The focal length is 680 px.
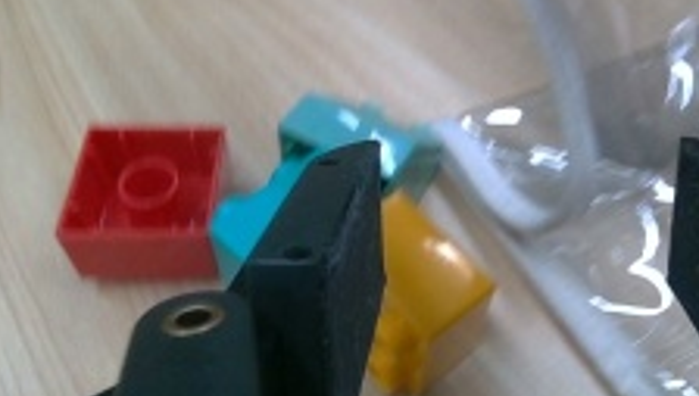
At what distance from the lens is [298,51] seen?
0.223 m

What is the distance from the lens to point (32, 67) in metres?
0.217

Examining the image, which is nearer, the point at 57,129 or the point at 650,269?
the point at 650,269

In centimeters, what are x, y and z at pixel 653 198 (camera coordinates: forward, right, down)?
(18.8, 8.9, 0.0)

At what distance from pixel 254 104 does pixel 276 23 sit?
1.46 inches

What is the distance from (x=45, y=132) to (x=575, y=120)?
14.5cm

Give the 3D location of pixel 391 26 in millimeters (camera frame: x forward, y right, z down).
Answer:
(232, 15, -59)

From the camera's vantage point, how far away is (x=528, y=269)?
0.574 ft

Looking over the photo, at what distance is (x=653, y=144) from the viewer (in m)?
0.198

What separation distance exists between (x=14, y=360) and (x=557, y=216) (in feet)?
0.408

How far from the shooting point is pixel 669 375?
15.8 cm

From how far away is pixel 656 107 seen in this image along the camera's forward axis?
0.207 m

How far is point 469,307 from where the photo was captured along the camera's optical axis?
139mm

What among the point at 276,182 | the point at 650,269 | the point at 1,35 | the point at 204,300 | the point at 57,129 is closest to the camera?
the point at 204,300

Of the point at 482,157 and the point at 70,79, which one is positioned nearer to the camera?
the point at 482,157

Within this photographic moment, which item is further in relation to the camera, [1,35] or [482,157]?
[1,35]

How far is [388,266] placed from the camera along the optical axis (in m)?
0.144

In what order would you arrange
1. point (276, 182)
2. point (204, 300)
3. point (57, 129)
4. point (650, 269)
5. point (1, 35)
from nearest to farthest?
point (204, 300), point (276, 182), point (650, 269), point (57, 129), point (1, 35)

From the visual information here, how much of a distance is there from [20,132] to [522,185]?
5.46 inches

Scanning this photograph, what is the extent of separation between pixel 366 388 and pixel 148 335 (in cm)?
9.9

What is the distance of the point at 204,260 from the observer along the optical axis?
0.549ft

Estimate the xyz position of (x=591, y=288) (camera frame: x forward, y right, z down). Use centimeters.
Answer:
(17.2, 6.3, 2.4)

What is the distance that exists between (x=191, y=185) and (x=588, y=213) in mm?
105
